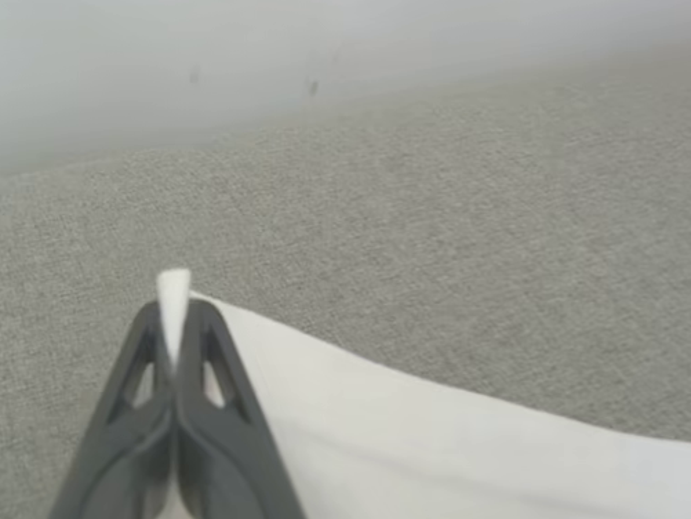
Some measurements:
Find the distance between the point at <388, 200> and the camera. [m] A rough figure will do. Reply in plain English.
From where the picture was taken, the point at <388, 200> is about 0.26 m away.

Find the distance between the point at <648, 32> and the camera. [m] A rough figure will do. Reply in plain English.
From where the picture was taken, the point at <648, 32> is about 0.59 m away.

Find the distance between the point at <130, 129> and the camera. [m] A rough figure will do. Reply in plain English.
From where the picture was taken, the point at <130, 129> is about 0.41 m away.

